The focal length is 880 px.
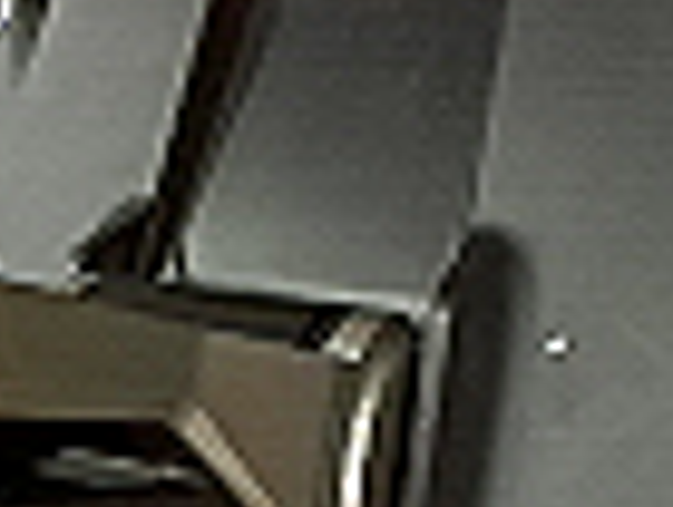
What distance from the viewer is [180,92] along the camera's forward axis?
54.6 centimetres

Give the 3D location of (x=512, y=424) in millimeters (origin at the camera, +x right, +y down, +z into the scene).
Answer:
(82, 79, 403)

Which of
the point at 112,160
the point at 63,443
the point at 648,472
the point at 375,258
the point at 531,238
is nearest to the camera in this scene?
the point at 63,443

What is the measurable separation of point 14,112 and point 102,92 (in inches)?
2.62

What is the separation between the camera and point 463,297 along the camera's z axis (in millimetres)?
429

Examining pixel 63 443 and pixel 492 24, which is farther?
pixel 492 24

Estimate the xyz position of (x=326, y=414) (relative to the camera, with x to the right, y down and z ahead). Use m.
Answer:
(-0.004, 0.067, 0.363)

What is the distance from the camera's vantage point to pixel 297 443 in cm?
34.0

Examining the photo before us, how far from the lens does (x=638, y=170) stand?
424mm

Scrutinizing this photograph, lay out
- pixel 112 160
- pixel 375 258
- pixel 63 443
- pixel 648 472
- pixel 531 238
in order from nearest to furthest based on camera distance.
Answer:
pixel 63 443
pixel 648 472
pixel 531 238
pixel 375 258
pixel 112 160

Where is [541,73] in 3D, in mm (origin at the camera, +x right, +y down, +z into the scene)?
(107, -94, 457)

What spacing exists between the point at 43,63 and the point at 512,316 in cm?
36.1

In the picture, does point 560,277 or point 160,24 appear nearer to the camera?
point 560,277

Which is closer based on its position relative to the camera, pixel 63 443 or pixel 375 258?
pixel 63 443

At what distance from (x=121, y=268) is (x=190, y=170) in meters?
0.075

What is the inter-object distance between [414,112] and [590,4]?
11.3 cm

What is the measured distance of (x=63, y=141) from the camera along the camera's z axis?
567 millimetres

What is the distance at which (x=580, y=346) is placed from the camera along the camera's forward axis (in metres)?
0.406

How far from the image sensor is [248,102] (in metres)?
0.568

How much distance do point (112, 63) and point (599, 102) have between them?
308mm

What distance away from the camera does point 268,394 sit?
323mm

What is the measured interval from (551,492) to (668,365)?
0.079 m

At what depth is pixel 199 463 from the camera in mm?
313
